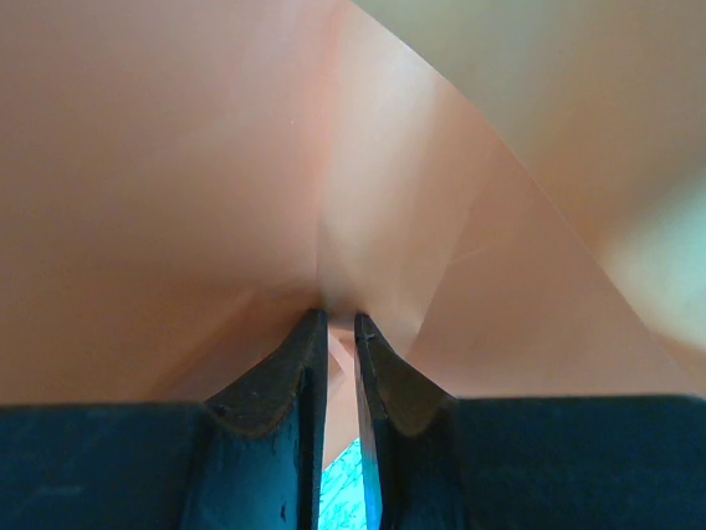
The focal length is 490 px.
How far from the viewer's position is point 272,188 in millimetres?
136

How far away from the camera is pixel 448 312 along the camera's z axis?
0.630 ft

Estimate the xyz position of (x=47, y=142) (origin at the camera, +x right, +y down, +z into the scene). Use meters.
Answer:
(-0.066, -0.027, 0.102)

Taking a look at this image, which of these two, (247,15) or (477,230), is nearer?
(247,15)

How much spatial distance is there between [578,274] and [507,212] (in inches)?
1.70

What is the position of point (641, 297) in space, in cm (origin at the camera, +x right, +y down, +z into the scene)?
(12.1, 1.4, 20.8)

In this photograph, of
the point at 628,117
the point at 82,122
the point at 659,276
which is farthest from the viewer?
the point at 659,276

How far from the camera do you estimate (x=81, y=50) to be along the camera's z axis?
0.332 feet

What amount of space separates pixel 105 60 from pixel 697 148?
20.4cm

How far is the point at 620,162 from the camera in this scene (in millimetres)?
189

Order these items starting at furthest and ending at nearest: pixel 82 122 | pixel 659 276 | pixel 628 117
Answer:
pixel 659 276
pixel 628 117
pixel 82 122

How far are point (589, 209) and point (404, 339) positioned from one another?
3.53 inches

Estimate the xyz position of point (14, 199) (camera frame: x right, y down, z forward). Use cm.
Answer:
(-7.3, -1.4, 10.1)

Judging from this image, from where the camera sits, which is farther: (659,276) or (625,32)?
(659,276)

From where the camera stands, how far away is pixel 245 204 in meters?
0.13

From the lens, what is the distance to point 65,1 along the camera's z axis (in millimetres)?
96

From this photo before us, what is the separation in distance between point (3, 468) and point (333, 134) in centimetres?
12.4

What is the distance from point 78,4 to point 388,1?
0.265 ft

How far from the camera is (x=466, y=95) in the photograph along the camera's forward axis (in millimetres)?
166

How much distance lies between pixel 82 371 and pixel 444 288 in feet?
0.41

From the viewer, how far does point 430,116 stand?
160 millimetres

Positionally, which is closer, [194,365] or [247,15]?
[247,15]

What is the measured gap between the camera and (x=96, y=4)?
3.89 inches
